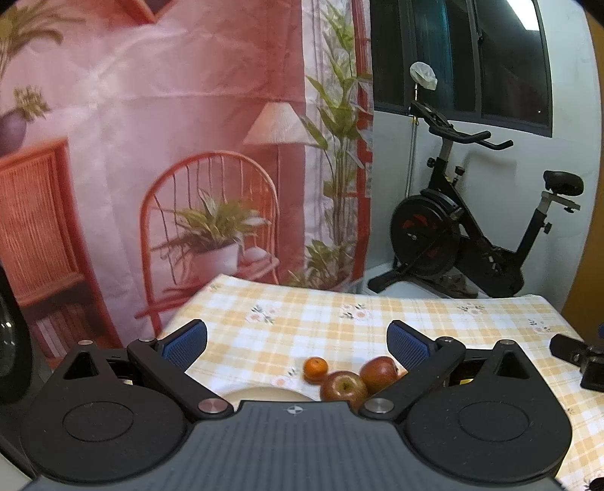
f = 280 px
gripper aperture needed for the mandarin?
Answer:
That'd be about 3.8 cm.
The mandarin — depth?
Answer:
Estimated at 39.0 cm.
